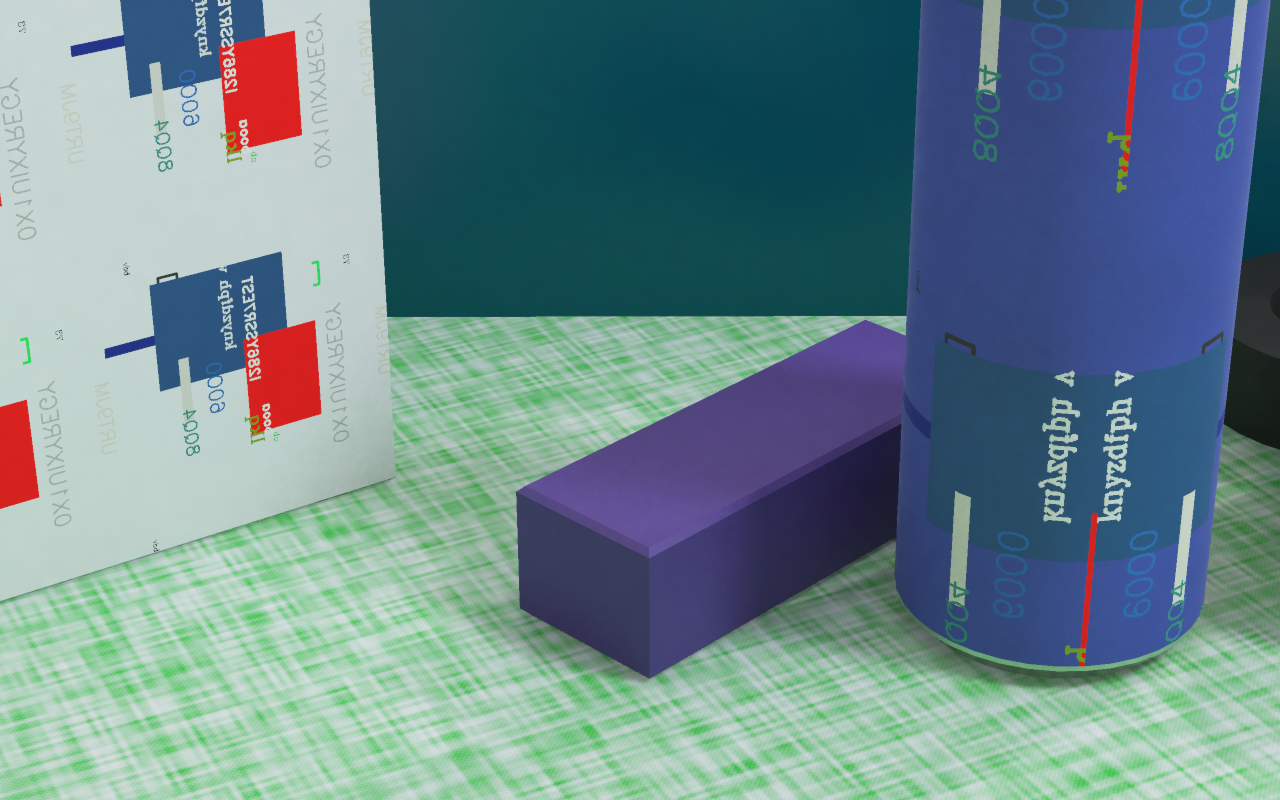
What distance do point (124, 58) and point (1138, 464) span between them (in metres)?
0.178

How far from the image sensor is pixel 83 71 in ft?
1.408

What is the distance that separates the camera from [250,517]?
483mm

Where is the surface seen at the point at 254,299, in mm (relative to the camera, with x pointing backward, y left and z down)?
(-465, 68, -18)

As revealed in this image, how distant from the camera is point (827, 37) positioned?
1.745 ft

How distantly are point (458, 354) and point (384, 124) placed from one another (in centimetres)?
5.0

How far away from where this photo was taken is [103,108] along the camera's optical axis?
1.423ft

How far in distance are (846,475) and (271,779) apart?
114mm

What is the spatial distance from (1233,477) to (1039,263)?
0.116m

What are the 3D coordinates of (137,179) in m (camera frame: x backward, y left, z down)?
(-0.442, 0.085, -0.037)

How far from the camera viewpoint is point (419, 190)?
0.548 m

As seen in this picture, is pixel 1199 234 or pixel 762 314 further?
pixel 762 314

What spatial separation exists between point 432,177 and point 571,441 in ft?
0.234

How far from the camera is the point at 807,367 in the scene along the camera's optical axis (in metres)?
0.483

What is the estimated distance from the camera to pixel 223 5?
43.9 centimetres

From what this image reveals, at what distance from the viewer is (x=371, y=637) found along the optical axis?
1.477 feet

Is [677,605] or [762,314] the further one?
[762,314]

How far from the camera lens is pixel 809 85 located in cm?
53.7

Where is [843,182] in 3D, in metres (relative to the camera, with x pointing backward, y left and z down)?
(-0.547, -0.042, -0.045)

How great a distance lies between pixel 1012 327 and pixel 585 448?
0.411 feet

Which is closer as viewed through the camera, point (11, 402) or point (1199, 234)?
point (1199, 234)

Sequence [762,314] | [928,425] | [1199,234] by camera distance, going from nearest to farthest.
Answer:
[1199,234] → [928,425] → [762,314]

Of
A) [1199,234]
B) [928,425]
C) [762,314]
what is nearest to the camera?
[1199,234]
